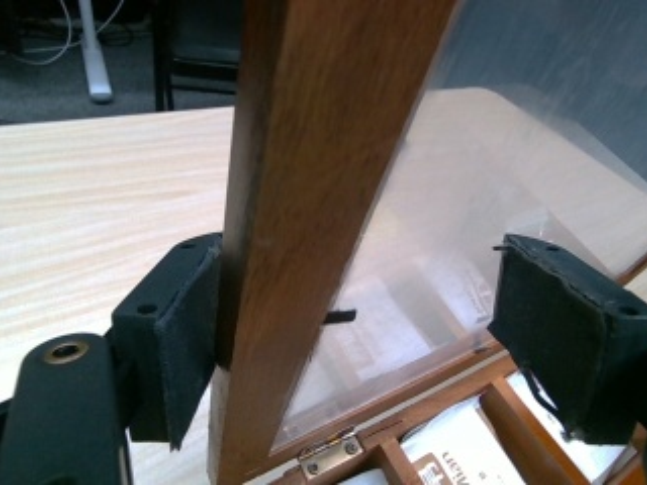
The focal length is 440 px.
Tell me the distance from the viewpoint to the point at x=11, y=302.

23.3 centimeters

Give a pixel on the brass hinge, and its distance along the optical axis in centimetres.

x=328, y=455, 16.0 centimeters

